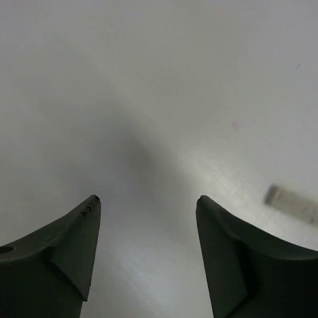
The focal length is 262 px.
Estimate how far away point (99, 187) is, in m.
0.25
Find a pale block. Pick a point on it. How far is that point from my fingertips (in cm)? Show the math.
Where the fingertips would meet: at (147, 201), depth ~ 14.9 cm
Pale block: at (299, 206), depth ~ 22.7 cm
Forward = object depth - fingertip depth = 22.7 - 14.9 = 7.8 cm
Right of the fingertips ~ 13.2 cm
Down from the fingertips ~ 1.7 cm
Straight-line distance = sqrt(forward**2 + right**2 + down**2) = sqrt(7.8**2 + 13.2**2 + 1.7**2) = 15.4 cm
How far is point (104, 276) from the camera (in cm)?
24.7
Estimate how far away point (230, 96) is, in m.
0.24
